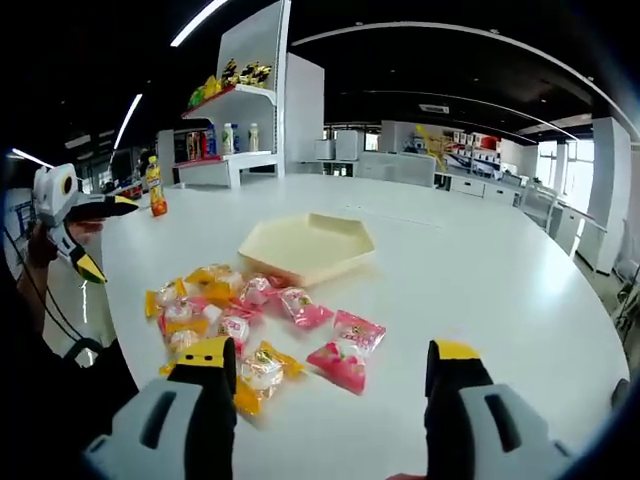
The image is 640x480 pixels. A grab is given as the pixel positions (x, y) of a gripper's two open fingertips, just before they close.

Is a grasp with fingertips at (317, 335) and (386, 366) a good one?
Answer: Yes

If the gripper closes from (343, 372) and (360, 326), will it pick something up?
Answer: No

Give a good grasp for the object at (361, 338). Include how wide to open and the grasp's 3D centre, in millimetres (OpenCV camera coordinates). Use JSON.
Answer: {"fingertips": [[325, 338], [382, 356]], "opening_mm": 56, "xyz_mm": [21, 97, 173]}

